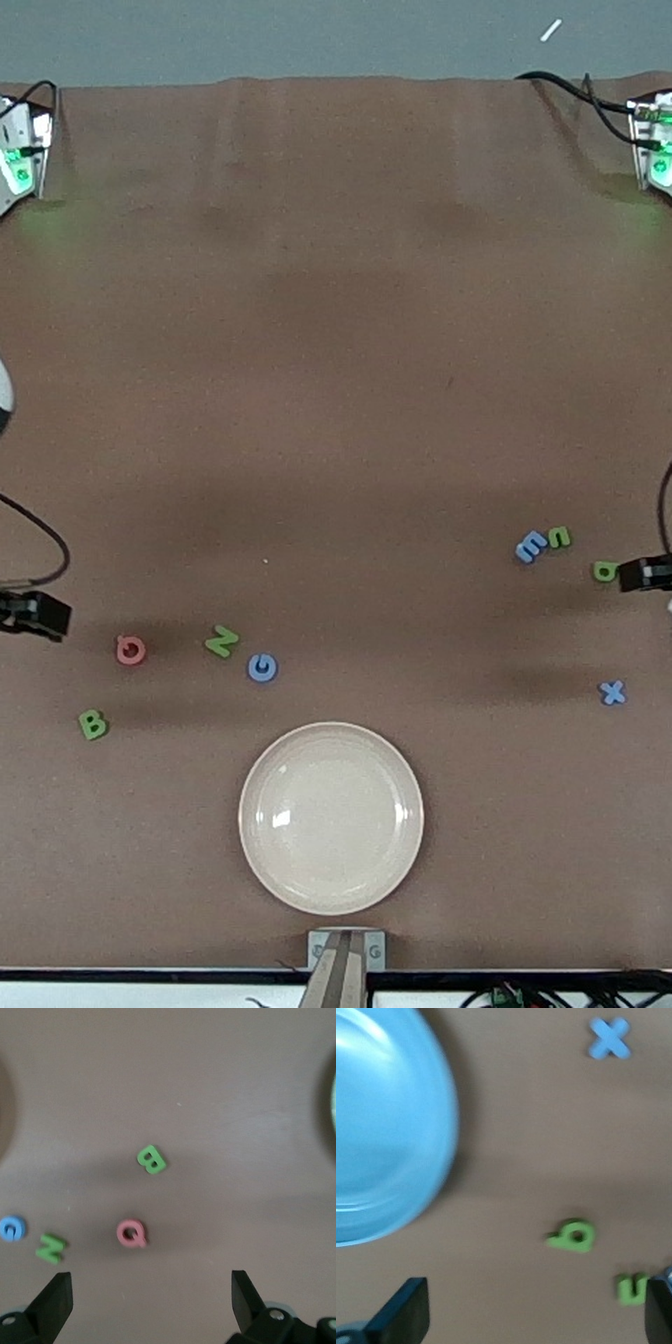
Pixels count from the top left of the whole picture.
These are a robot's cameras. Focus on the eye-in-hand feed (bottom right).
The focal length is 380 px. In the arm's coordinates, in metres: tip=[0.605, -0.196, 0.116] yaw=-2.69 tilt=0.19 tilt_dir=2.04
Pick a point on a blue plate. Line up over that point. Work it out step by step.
Blue plate: at (341, 1094)
Going straight down, the gripper lands at: (545, 1196)
Offset right in the picture ≈ -0.135 m
Offset up in the picture ≈ 0.078 m
Picture right, in the arm's axes = (cos(yaw), sin(yaw)) = (cos(-2.69), sin(-2.69)) = (-0.900, -0.436)
Picture up, in the arm's axes = (-sin(yaw), cos(yaw)) = (0.436, -0.900)
Move = offset right * picture right + offset up * picture up = -0.135 * (-0.900, -0.436) + 0.078 * (0.436, -0.900) = (0.156, -0.011) m
Target = tip + move = (0.605, -0.196) + (0.156, -0.011) = (0.761, -0.207) m
Distance to move = sqrt(0.156^2 + (-0.011)^2) = 0.156 m
Lined up before moving (within 0.02 m)? 0.156 >= 0.02, so no
